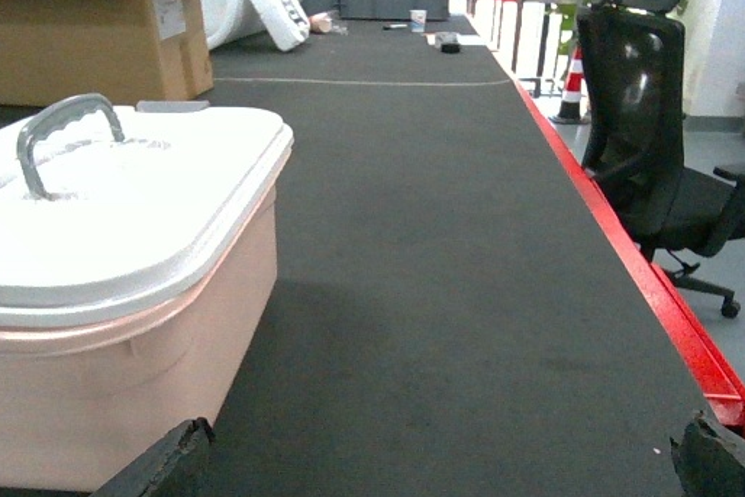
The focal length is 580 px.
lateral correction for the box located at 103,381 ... left: 15 cm
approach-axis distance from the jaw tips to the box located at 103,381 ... 14 cm
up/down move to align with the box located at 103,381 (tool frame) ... down: 10 cm
